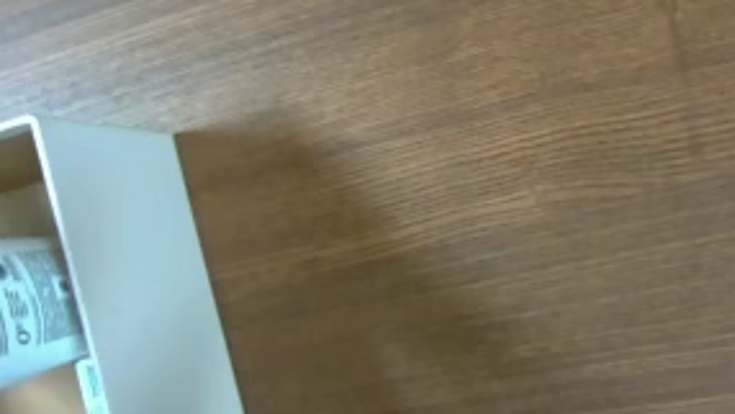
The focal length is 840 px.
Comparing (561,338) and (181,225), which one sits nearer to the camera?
(561,338)

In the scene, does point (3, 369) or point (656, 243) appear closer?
point (3, 369)

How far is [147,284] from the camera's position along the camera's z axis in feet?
1.180

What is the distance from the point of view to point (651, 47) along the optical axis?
353mm

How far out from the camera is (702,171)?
347mm

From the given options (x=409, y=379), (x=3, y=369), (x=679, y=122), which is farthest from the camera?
(x=409, y=379)

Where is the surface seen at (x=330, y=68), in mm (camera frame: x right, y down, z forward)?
(-16, -66, 396)

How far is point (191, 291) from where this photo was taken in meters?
0.394

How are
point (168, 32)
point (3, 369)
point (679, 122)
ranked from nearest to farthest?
point (3, 369) < point (679, 122) < point (168, 32)

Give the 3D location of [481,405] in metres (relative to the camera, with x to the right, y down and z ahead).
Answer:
(0.053, 0.089, 0.378)

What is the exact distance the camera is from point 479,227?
14.84 inches

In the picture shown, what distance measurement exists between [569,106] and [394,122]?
3.18 inches

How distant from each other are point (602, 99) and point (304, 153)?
0.141 meters

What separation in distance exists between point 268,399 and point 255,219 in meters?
0.086

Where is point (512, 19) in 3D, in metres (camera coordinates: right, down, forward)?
(0.067, -0.085, 0.371)

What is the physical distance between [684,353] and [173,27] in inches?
11.25

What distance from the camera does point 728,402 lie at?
346 mm

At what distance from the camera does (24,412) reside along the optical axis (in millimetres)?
444

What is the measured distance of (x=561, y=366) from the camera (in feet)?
1.205

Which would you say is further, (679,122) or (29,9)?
(29,9)

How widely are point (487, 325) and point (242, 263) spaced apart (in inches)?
4.76

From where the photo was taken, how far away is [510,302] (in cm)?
37.3

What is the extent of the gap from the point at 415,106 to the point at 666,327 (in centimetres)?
15.0
